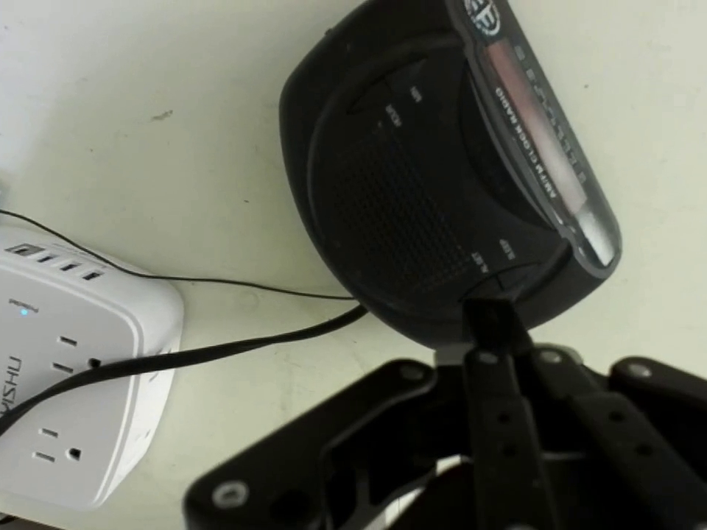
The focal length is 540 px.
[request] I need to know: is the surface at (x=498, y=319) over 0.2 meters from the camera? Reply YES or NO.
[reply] NO.
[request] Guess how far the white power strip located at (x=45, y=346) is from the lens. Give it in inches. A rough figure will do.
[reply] Around 9 inches.
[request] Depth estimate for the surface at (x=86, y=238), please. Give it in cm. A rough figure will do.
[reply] 26 centimeters from the camera.
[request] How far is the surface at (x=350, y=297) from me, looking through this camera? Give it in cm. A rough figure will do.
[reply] I'd estimate 25 centimeters.
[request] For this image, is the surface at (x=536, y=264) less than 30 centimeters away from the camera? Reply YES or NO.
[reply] YES.
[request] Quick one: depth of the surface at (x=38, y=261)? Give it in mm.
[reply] I'd estimate 230 millimeters.
